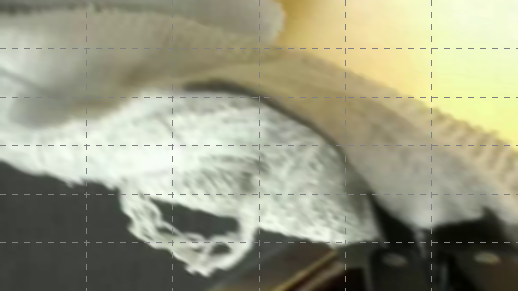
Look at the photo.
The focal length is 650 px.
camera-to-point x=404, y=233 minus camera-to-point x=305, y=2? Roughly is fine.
approx. -13cm
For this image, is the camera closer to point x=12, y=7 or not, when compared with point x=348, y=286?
no
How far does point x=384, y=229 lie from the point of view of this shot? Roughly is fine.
approx. 14cm
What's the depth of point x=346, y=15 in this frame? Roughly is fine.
approx. 27cm
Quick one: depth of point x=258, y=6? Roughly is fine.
approx. 26cm
